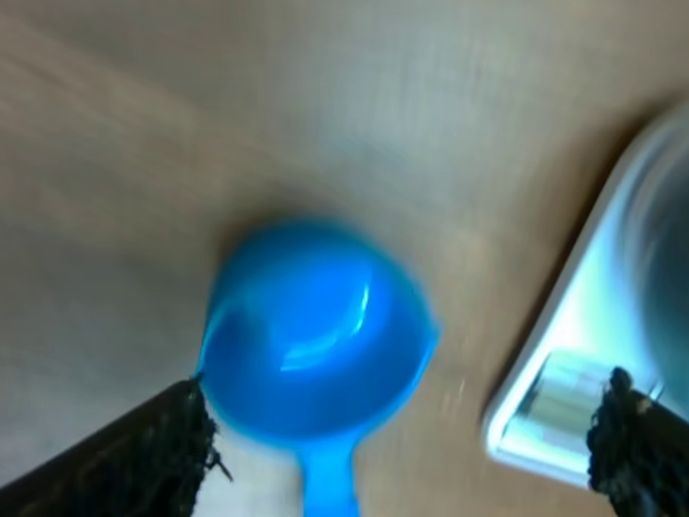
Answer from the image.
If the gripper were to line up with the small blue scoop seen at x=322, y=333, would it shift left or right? The side of the gripper that the small blue scoop seen at x=322, y=333 is on is the left.
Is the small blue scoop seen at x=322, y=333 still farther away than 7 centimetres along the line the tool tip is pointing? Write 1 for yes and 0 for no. 1
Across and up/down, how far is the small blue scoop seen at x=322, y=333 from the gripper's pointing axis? Aligning the claw with the small blue scoop seen at x=322, y=333 in the gripper's own frame takes 4.1 centimetres left and 8.0 centimetres down.
